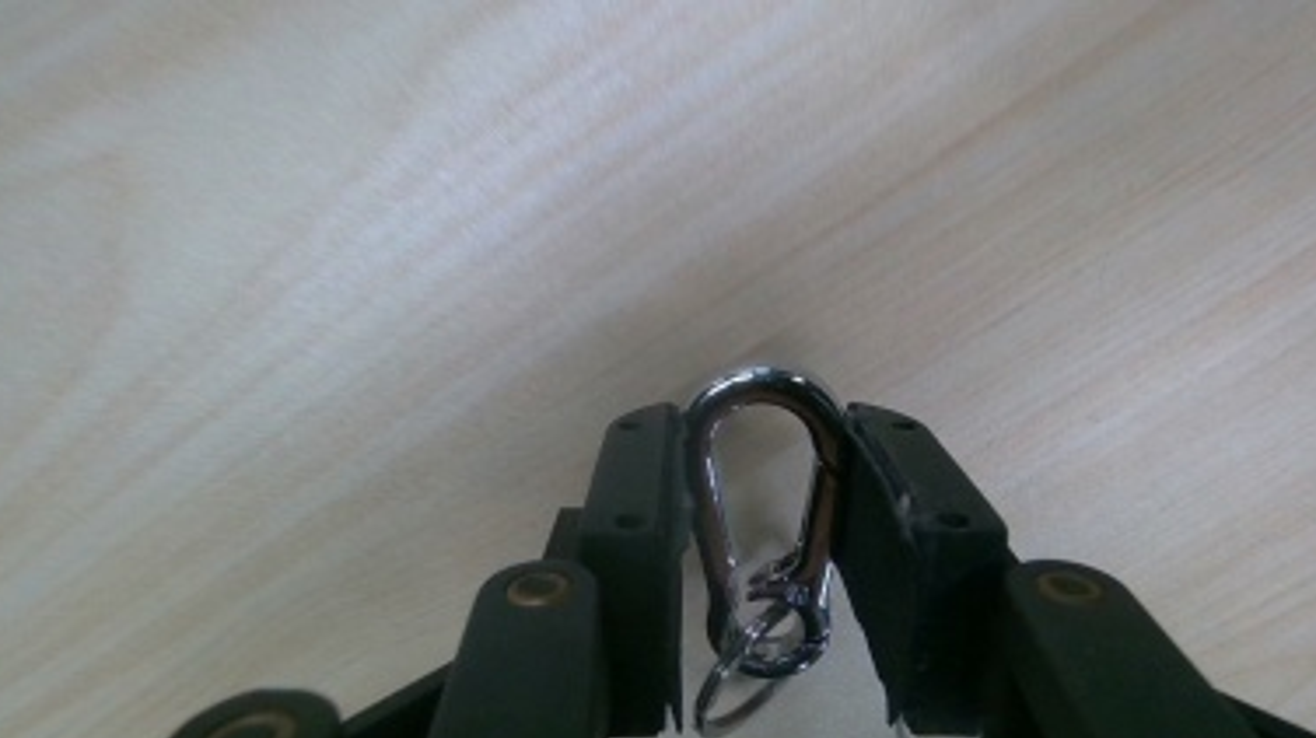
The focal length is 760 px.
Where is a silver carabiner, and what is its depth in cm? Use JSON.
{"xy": [789, 585], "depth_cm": 9.5}
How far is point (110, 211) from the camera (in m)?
0.107
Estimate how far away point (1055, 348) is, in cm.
12.5
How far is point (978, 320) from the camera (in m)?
0.123
